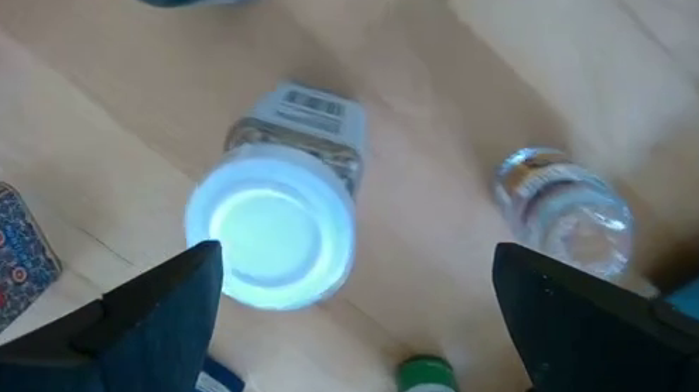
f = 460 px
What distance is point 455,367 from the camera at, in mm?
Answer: 271 millimetres
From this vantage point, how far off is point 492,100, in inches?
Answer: 8.2 inches
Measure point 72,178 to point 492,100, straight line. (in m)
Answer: 0.214 metres
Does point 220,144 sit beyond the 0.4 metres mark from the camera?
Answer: No
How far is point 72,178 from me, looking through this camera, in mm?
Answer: 232 millimetres
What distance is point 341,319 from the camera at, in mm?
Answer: 261 millimetres
